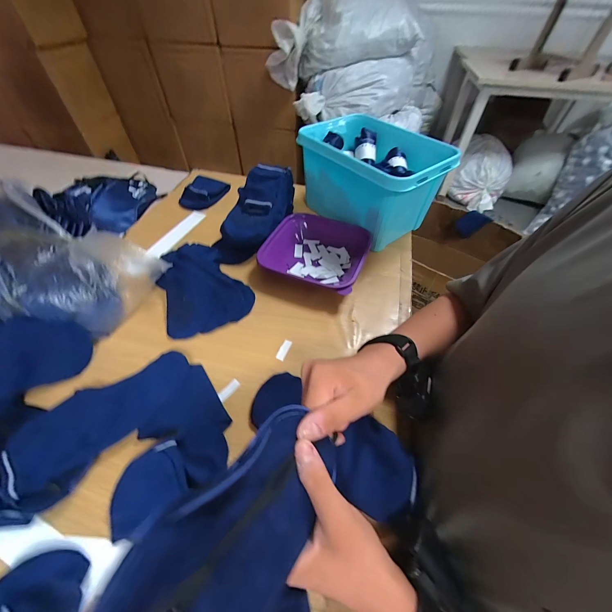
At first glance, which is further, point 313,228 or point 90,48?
point 90,48

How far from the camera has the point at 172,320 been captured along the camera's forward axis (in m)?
0.41

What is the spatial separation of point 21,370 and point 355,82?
1.84 m

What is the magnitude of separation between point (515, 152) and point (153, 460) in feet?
9.30

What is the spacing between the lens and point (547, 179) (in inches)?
72.01

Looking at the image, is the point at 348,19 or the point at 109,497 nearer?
the point at 109,497

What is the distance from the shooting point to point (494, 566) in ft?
0.62

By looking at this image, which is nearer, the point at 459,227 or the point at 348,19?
the point at 459,227

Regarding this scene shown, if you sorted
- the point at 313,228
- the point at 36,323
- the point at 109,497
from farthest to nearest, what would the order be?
the point at 313,228
the point at 36,323
the point at 109,497

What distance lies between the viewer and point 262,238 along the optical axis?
0.50 m

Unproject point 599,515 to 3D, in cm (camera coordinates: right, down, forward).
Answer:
(15.2, 10.8, 13.7)

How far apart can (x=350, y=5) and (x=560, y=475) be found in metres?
1.94

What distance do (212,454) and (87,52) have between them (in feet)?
7.93

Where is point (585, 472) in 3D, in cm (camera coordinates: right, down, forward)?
(15.3, 9.1, 14.5)

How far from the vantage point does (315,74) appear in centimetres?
144.7

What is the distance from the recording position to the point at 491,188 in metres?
1.90

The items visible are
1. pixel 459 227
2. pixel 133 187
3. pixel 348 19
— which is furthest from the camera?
pixel 348 19

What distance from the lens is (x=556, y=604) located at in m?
0.15

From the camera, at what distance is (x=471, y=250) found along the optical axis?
1.23 m

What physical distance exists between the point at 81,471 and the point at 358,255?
498mm

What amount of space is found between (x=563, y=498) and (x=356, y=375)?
146 mm

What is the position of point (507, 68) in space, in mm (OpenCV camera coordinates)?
(1235, -1452, 1622)

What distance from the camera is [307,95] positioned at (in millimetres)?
1424
